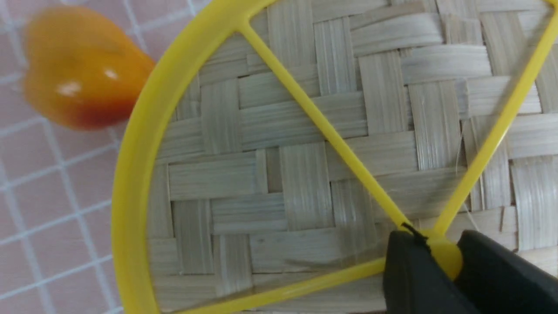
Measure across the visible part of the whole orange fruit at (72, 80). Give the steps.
True size ≈ 8.0 cm
Endpoints: (53, 121), (104, 17)
Size in the image = √((104 − 53)² + (121 − 17)²) = 116 px
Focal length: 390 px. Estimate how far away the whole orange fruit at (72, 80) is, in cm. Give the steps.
Depth = focal length × true size ÷ size in the image = 390 × 8.0 ÷ 116 = 26.9 cm
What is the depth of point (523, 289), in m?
0.09
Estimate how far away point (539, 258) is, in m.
0.12
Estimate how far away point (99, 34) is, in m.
0.26
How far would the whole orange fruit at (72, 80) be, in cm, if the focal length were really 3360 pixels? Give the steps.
Depth = focal length × true size ÷ size in the image = 3360 × 8.0 ÷ 116 = 231.7 cm
